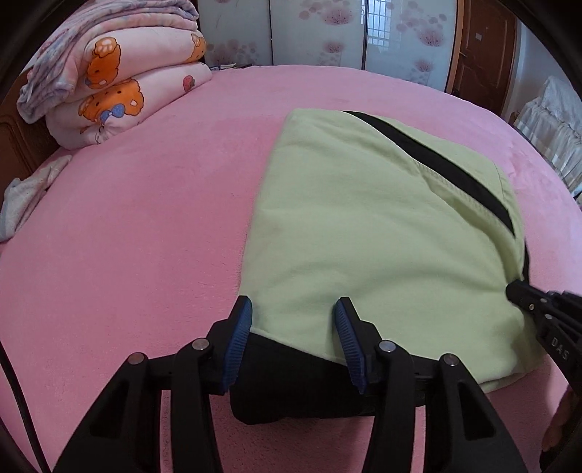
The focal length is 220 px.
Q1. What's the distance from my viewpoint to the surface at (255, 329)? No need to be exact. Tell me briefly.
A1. About 10 cm.

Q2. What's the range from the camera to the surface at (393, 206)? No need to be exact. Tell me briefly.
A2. Approximately 14 cm.

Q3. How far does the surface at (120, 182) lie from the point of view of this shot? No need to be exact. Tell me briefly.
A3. That's 24 cm.

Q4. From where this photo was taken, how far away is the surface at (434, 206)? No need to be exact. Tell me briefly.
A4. 14 cm from the camera.

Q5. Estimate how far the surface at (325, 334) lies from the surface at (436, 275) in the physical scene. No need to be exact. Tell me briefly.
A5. Straight line: 8 cm.

